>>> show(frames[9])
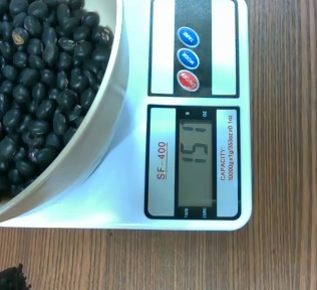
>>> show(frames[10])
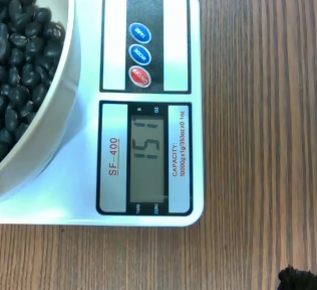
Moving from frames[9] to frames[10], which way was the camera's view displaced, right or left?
Right
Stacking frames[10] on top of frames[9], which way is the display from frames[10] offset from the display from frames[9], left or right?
Left
